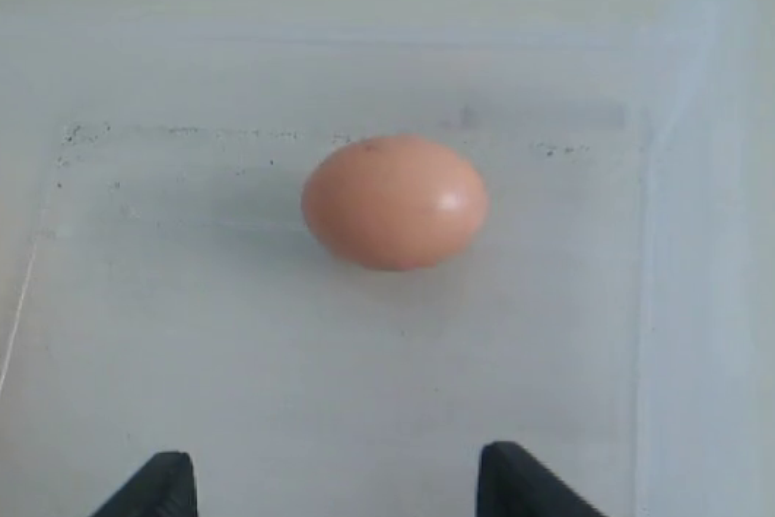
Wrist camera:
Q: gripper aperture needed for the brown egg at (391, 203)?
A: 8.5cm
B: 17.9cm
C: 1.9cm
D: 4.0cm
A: D
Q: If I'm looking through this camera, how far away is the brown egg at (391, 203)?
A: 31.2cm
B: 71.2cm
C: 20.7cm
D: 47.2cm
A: C
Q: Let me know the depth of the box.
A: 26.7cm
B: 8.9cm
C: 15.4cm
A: A
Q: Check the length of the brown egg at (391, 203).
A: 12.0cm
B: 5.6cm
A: B
